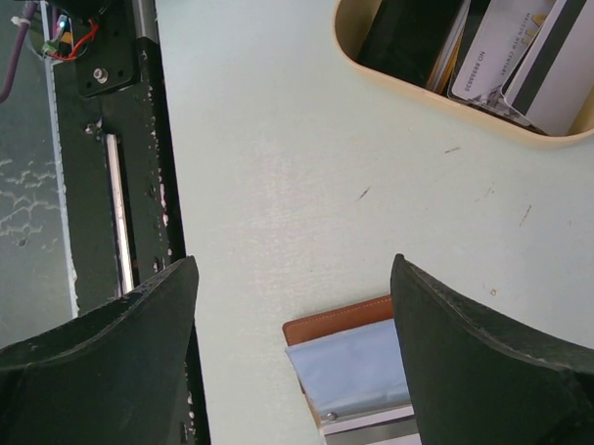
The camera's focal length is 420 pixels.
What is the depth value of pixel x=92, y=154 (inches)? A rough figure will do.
16 in
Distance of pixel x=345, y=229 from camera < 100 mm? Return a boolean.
false
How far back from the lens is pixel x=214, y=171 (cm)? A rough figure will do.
37 cm
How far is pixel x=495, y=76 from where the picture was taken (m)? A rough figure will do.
0.26 m
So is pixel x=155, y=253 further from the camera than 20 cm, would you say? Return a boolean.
true
